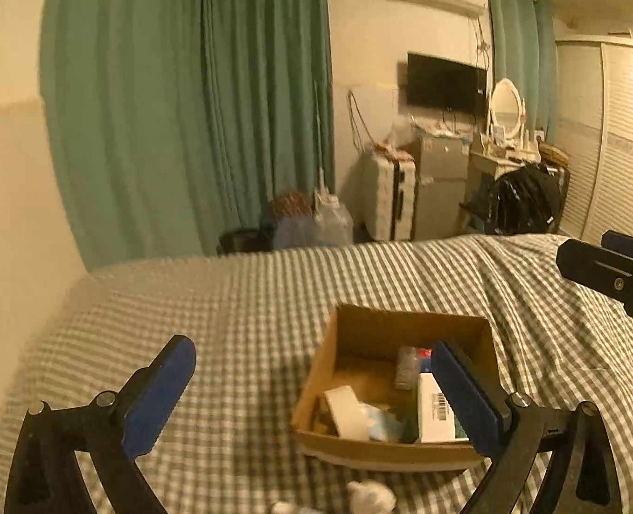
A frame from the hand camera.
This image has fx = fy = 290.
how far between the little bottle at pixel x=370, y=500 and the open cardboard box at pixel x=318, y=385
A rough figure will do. 15 centimetres
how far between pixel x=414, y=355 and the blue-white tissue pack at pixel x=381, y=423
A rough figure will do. 10 centimetres
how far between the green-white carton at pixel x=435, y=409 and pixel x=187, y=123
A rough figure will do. 176 centimetres
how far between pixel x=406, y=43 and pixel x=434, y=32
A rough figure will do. 28 centimetres
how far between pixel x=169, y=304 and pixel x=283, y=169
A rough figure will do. 185 centimetres
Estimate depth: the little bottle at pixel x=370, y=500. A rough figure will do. 20 centimetres
